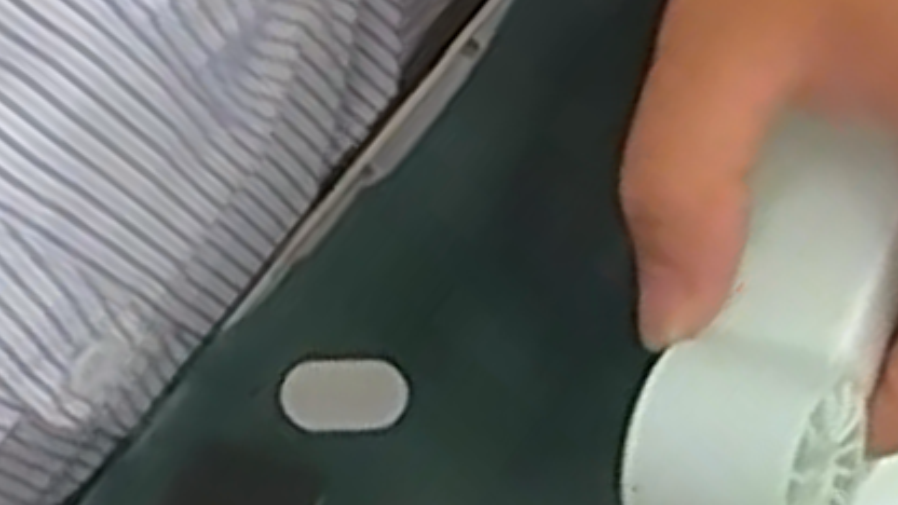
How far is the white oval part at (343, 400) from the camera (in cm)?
36.4
